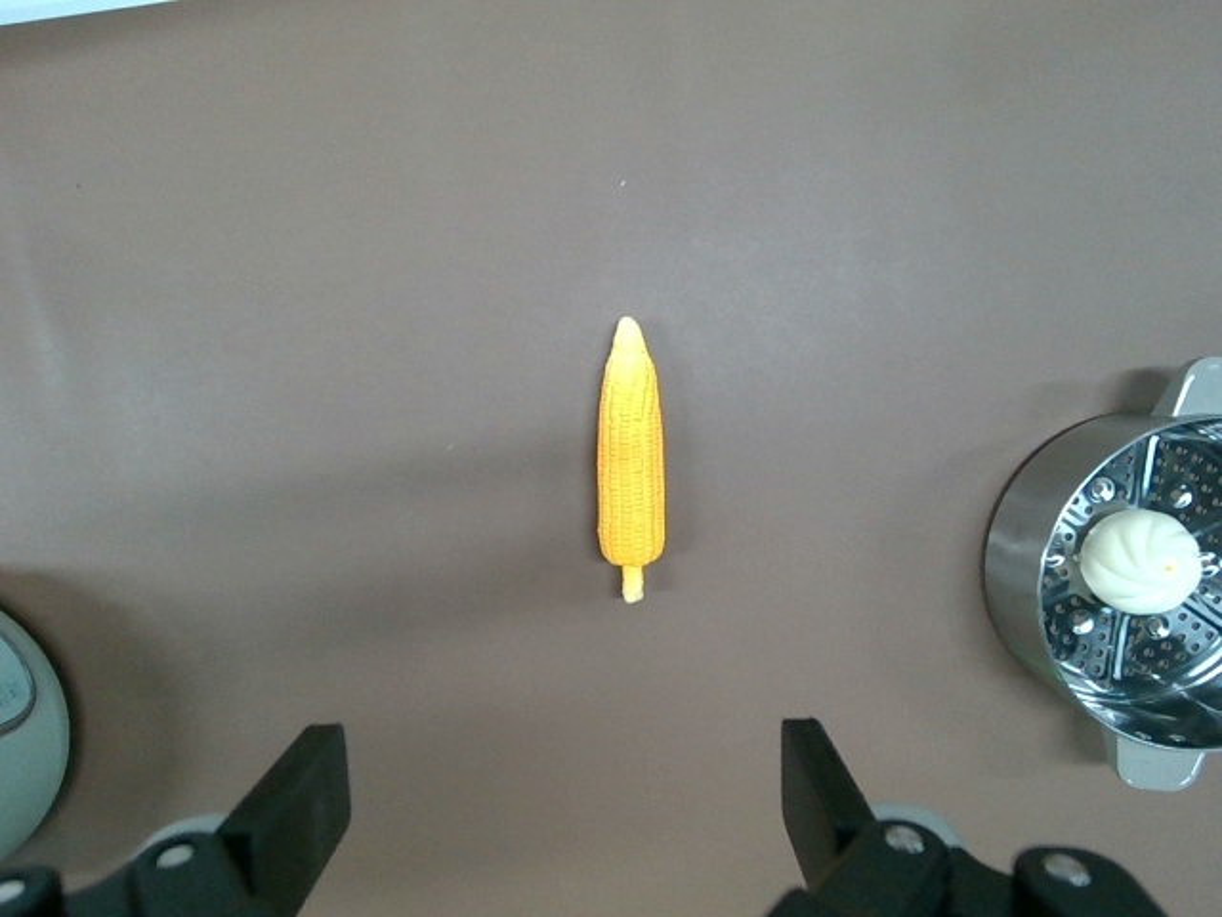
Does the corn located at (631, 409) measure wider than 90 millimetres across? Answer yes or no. no
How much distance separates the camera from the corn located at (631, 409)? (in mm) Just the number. 527
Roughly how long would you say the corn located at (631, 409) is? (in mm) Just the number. 210
